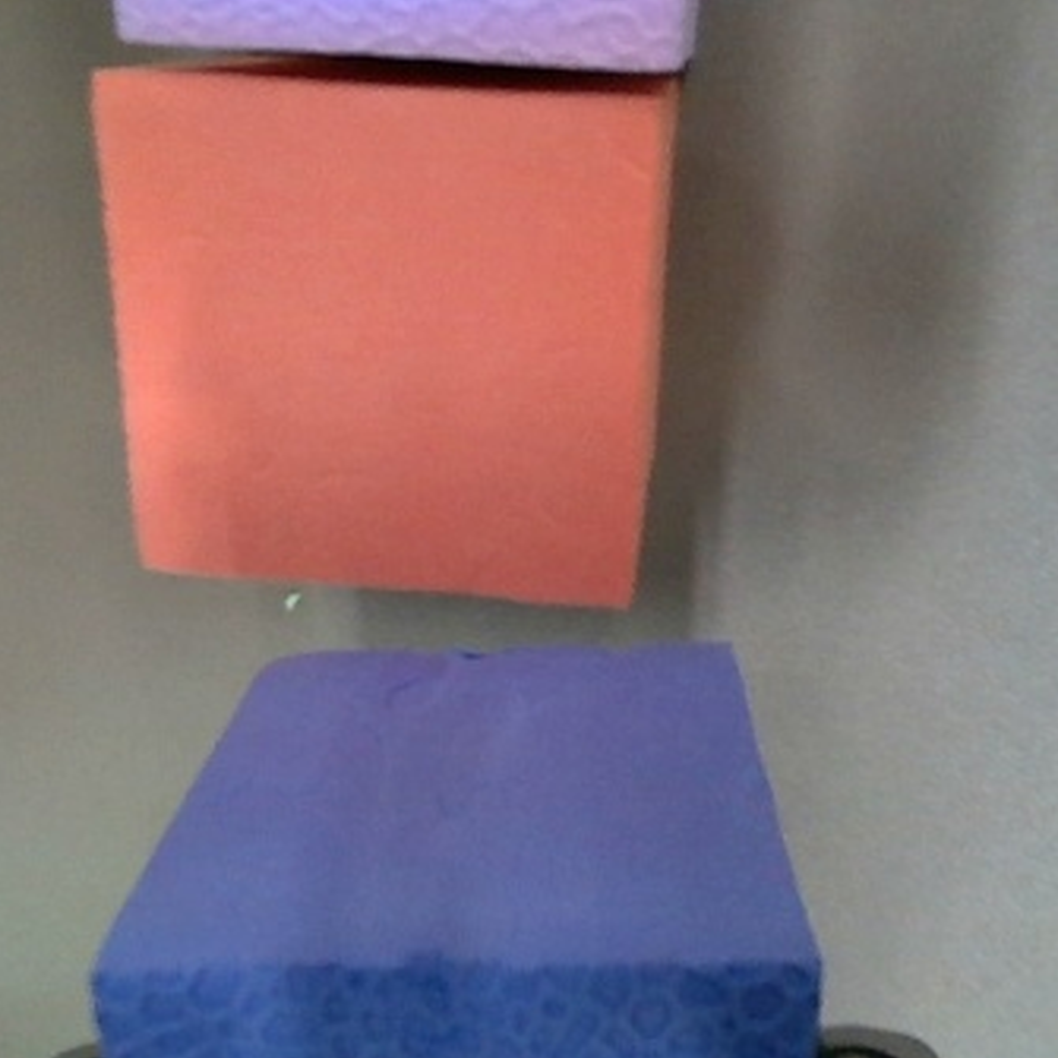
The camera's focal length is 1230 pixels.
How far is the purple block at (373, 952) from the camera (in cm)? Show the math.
Actual size ≈ 5.8 cm
Edges: (102, 952), (816, 952)
Apparent size = 816 − 102 = 714 px
Depth = focal length × actual size / apparent size = 1230 × 5.8 / 714 = 10.0 cm
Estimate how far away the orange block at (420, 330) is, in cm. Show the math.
Actual size ≈ 6.3 cm
Edges: (119, 314), (658, 344)
Apparent size = √((658 − 119)² + (344 − 314)²) = 540 px
Depth = focal length × actual size / apparent size = 1230 × 6.3 / 540 = 14.3 cm
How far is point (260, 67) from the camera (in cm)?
13.6
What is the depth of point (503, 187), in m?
0.134
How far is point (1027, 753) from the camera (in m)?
0.204
